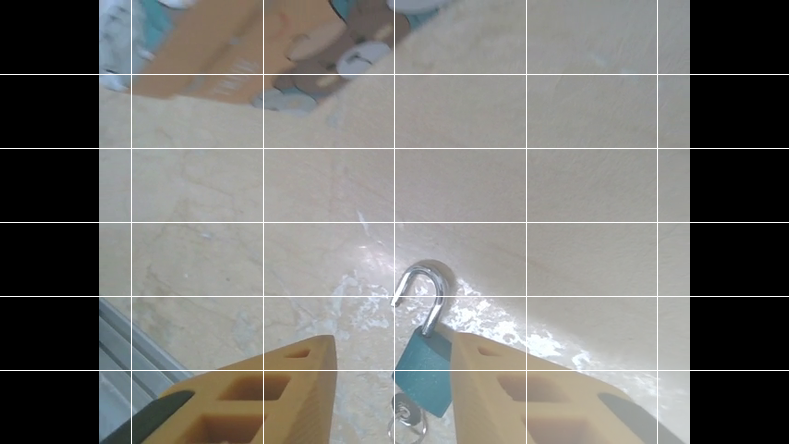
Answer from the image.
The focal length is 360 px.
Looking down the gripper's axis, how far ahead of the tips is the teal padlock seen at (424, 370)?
0.026 metres.
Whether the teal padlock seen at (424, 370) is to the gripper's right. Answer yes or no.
Yes.
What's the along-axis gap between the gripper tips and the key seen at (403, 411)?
0.030 metres.
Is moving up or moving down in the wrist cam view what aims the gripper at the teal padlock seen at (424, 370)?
Down.
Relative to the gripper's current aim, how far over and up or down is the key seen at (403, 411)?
Right by 0.003 metres; down by 0.067 metres.
